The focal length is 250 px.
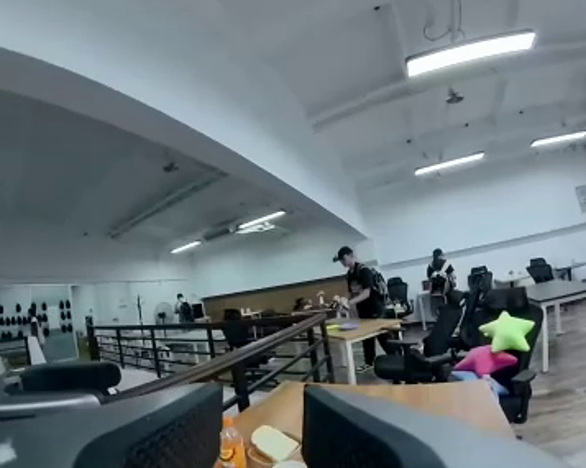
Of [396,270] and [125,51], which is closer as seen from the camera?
[125,51]

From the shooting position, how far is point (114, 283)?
5484 mm

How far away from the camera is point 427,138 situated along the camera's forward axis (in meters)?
4.51

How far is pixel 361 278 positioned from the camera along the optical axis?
3.27 metres

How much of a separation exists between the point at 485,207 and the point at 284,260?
5193mm

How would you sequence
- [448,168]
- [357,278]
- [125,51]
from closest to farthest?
[125,51] → [357,278] → [448,168]

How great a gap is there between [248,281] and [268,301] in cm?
83.5

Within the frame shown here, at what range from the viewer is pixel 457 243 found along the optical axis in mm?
5237

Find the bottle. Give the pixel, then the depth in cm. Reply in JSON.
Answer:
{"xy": [228, 462], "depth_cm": 40.9}

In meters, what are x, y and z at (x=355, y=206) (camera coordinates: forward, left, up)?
(5.339, -1.333, 0.606)

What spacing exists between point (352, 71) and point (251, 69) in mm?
1418

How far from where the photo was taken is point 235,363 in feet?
3.66

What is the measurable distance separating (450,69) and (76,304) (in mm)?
8809

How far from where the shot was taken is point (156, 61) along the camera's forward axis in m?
1.11

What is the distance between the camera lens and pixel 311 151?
10.609 feet

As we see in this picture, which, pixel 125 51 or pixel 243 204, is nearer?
pixel 125 51

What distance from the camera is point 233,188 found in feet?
16.75

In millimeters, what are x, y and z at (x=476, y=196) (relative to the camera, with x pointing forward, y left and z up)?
(5079, -4136, 936)
